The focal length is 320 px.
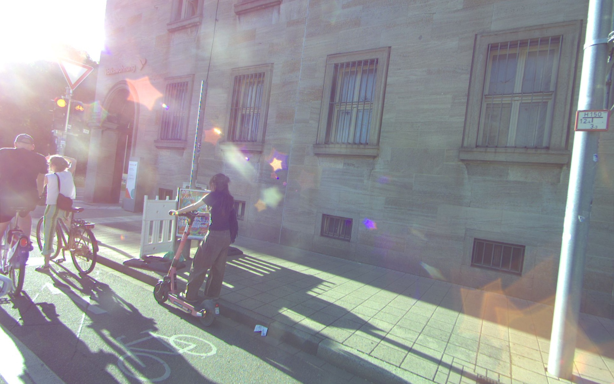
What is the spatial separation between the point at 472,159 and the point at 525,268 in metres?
2.09

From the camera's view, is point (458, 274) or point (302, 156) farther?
point (302, 156)

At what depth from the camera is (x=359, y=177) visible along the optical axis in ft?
24.0

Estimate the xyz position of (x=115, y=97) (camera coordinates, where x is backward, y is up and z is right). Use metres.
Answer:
(-13.40, 4.23, -8.20)

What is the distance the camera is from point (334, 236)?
762 centimetres

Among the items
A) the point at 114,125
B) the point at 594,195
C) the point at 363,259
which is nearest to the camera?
the point at 594,195

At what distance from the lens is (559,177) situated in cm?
545

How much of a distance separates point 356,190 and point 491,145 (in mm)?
2861

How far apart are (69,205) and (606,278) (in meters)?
8.43

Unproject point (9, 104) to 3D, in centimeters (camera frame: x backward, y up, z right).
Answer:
(-3193, 936, -3025)

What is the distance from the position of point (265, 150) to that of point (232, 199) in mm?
4905

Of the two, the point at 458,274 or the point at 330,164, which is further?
the point at 330,164

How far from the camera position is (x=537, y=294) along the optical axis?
5.46 meters

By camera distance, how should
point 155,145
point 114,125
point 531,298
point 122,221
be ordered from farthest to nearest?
point 114,125
point 155,145
point 122,221
point 531,298

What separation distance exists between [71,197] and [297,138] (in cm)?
503

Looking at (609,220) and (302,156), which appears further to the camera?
(302,156)

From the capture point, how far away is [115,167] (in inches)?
567

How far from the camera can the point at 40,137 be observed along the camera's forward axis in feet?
135

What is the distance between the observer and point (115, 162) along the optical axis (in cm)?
1439

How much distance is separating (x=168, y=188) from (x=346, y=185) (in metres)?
6.73

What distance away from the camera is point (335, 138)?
8.06 metres

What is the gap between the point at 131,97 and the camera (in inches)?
540

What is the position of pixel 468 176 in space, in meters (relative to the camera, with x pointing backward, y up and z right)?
(-6.14, 0.45, 3.12)
